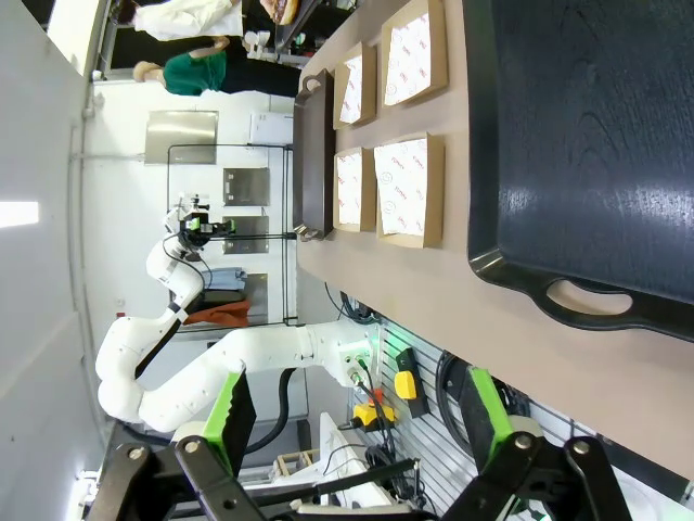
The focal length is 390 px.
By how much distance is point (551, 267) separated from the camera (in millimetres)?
321

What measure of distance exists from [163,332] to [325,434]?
2.039 feet

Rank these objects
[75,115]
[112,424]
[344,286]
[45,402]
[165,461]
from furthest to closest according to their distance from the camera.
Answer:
[112,424] > [75,115] > [45,402] > [344,286] > [165,461]

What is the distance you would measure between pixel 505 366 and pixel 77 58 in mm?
4096

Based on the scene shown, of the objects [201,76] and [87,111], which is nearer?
[201,76]

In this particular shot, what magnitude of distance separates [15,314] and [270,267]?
262.0 cm

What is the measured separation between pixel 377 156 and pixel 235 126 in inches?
140.84

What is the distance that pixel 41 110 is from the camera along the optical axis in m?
2.156

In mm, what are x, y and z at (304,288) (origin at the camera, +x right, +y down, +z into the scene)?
(-502, 192, 4070)

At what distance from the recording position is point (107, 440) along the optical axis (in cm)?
359.4

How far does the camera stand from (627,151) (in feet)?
0.772

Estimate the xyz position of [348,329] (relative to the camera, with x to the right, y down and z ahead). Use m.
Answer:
(-0.010, 0.155, 1.016)

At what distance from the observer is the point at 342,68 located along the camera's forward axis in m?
0.705

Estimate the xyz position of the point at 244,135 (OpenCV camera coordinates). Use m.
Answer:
(-1.095, -1.364, 3.736)

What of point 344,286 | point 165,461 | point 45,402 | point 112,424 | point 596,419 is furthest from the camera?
point 112,424

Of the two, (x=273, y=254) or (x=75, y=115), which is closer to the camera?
(x=75, y=115)

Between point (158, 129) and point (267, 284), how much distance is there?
6.563 ft

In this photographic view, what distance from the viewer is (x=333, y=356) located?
3.237 feet

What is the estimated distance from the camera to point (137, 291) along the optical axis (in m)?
3.639

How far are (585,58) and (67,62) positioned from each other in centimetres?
379.2

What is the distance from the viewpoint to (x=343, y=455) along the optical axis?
3.506 ft

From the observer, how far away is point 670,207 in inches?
8.15

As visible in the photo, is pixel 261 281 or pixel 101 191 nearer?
pixel 101 191
